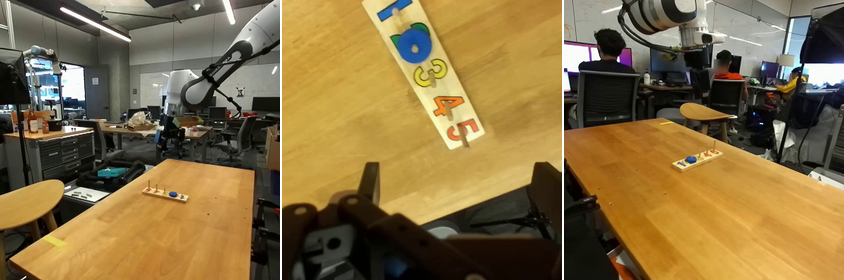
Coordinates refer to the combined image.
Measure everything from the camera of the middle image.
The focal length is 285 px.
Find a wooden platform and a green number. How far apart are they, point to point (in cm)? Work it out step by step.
Wooden platform: at (444, 91), depth ~ 35.3 cm
Green number: at (421, 27), depth ~ 31.3 cm
Gap across the image ~ 7.1 cm
Depth gap = 35.3 - 31.3 = 4.0 cm
Straight-line distance = sqrt(gap across the image**2 + depth gap**2) = sqrt(7.1**2 + 4.0**2) = 8.1 cm
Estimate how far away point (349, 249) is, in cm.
11.4
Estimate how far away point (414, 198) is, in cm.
45.8
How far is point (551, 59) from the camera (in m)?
0.344
